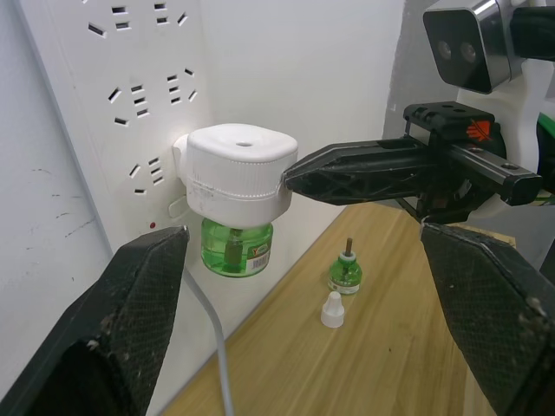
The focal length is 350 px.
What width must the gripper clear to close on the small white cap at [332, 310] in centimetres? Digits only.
2.6
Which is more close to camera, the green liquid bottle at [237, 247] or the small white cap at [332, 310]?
green liquid bottle
